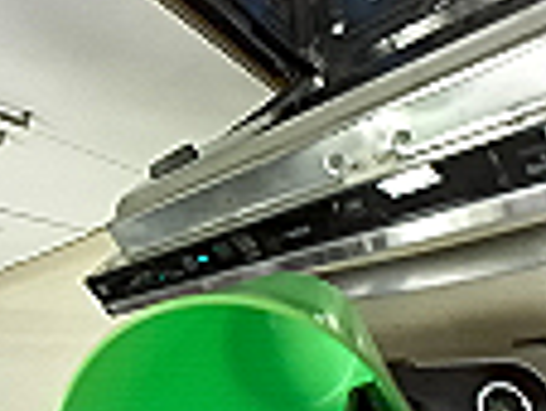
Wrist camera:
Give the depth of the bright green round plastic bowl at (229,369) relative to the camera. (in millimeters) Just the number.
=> 177
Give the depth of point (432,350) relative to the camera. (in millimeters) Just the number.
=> 767
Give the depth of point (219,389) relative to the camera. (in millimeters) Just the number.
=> 173
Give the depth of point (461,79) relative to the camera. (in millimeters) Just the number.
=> 230
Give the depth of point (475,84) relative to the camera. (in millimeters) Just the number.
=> 226
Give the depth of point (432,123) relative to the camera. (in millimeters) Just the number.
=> 244
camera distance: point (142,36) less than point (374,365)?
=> No
